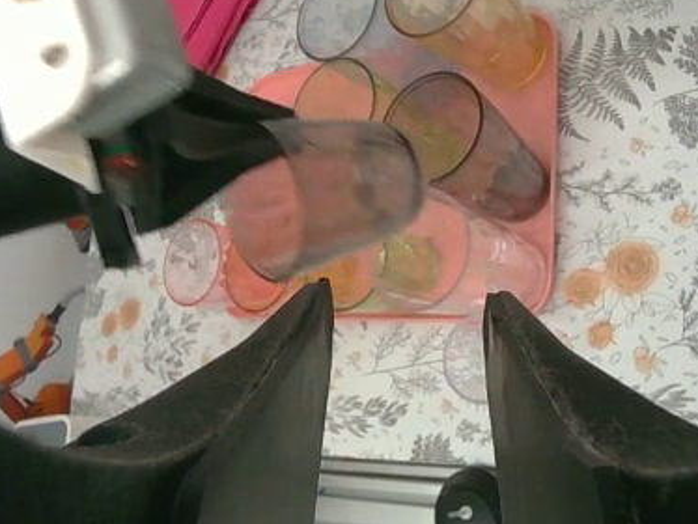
closer to viewer the salmon-pink rectangular plastic tray seen at 545,120 vs the surface at 30,71: The surface at 30,71
closer to viewer the surface at 540,10 vs the surface at 510,13: The surface at 510,13
closer to viewer the surface at 251,310 vs the surface at 603,353: The surface at 603,353
closer to viewer the surface at 687,51 vs the surface at 170,189: The surface at 170,189
3D distance between the salmon-pink rectangular plastic tray seen at 545,120 and the surface at 510,13: 10.1 cm
